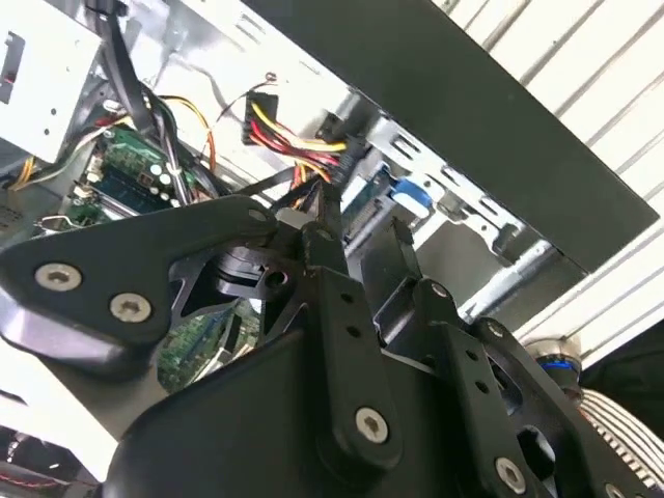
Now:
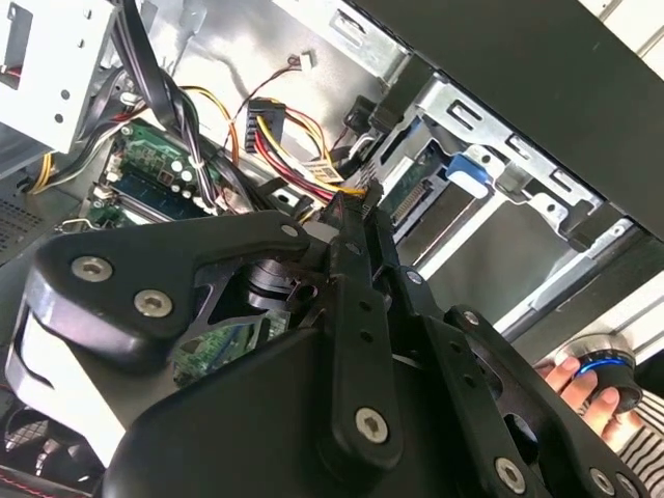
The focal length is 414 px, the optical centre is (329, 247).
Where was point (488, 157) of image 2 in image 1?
[428, 182]
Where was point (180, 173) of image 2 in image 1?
[158, 176]
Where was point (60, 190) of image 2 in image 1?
[41, 187]
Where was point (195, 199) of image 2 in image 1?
[173, 201]
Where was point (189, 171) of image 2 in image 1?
[167, 175]
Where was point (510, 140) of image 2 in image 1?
[445, 170]
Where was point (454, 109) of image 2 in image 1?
[397, 142]
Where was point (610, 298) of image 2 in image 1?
[533, 308]
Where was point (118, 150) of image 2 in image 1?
[100, 152]
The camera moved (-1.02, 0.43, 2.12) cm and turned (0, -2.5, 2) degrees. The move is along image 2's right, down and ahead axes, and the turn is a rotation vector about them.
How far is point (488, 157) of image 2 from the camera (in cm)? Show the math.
In image 1: (428, 182)
Lens distortion: small
With the camera's turn undone = (428, 182) rotated by (0, 2.5, -2) degrees = (445, 177)
Shift in x = 445 - 488 = -43 px
Pixels from centre = 445 - 329 = 116 px
Depth = (focal length * move right - pixels from centre * move ahead) / shift = (414 * (-1.02) - 116 * 2.12) / (-43) = (-422.28 - 245.92) / (-43) = -668.2 / (-43) = 15.5 cm
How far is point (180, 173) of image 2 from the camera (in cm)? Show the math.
In image 1: (158, 176)
Lens distortion: small
With the camera's turn undone = (158, 176) rotated by (0, 2.5, -2) degrees = (176, 183)
Shift in y = 183 - 173 = 10 px
Pixels from centre = 183 - 247 = -64 px
Depth = (focal length * move down - pixels from centre * move ahead) / shift = (414 * 0.43 - (-64) * 2.12) / 10 = (178.02 - (-135.68)) / 10 = 313.7 / 10 = 31.4 cm
